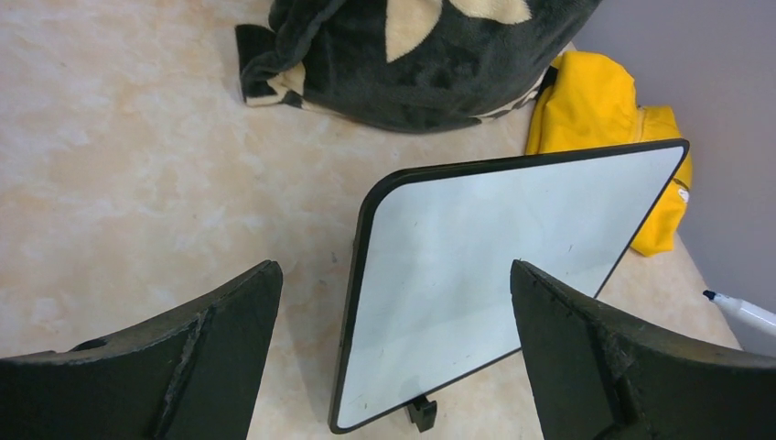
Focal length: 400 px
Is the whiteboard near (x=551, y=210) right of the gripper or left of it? Relative to the end effector, the whiteboard near (x=551, y=210) falls on the right.
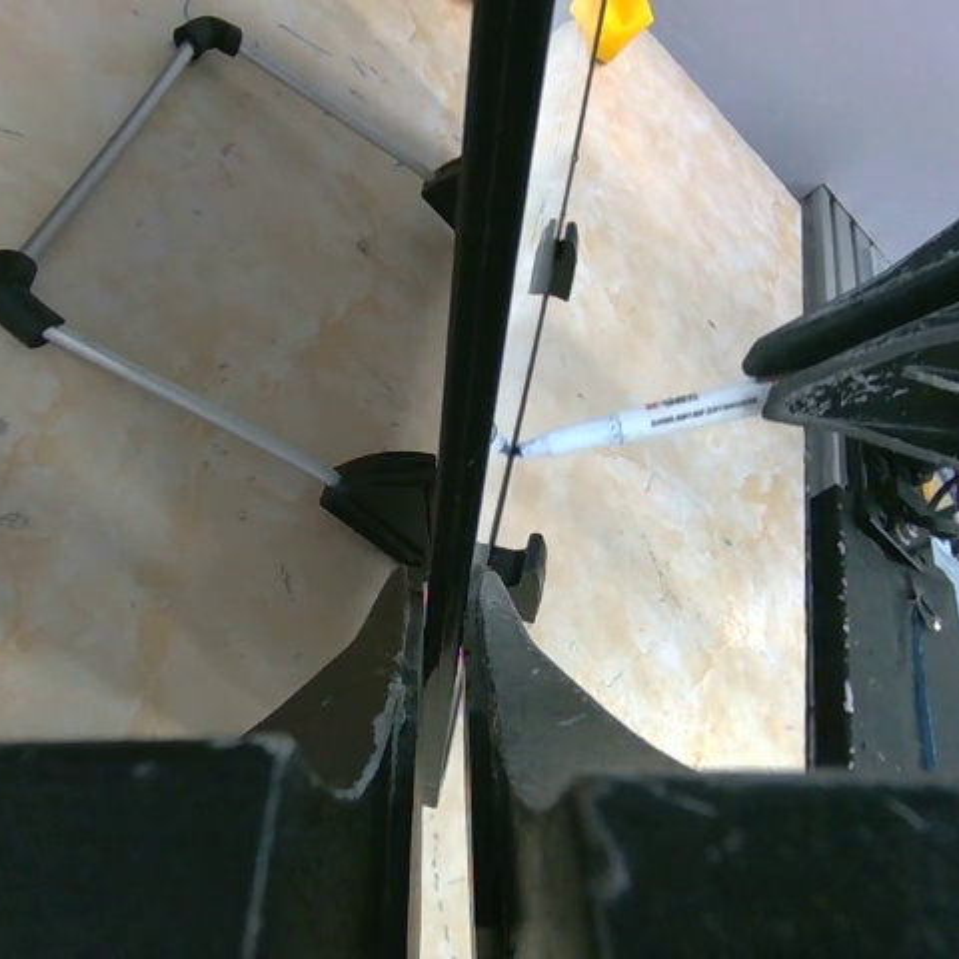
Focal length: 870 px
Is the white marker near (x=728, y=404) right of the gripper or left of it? Relative to the end effector, the white marker near (x=728, y=404) falls on the right.
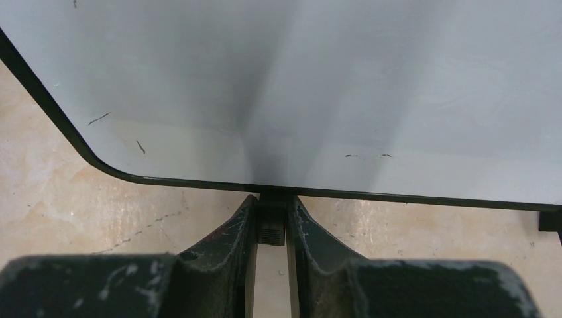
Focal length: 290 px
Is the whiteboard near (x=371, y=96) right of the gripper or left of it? Relative to the end effector, the whiteboard near (x=371, y=96) falls on the right.
